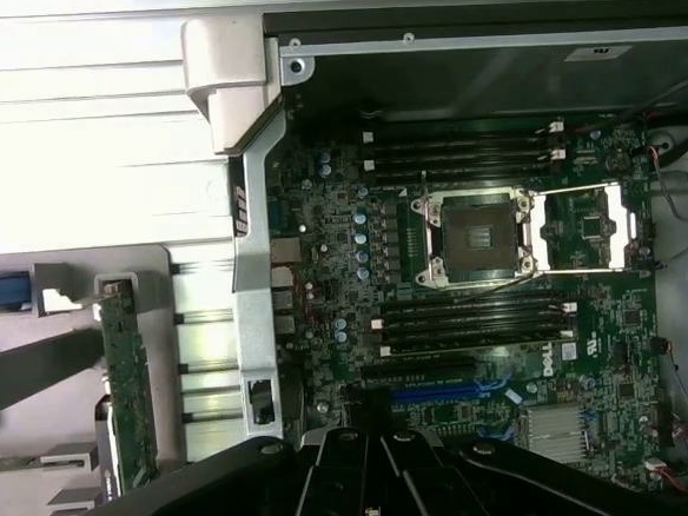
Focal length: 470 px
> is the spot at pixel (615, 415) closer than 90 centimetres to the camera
yes
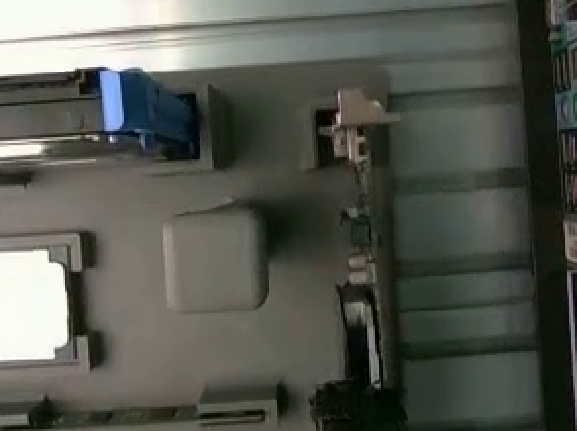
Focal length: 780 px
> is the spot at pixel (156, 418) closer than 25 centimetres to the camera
no
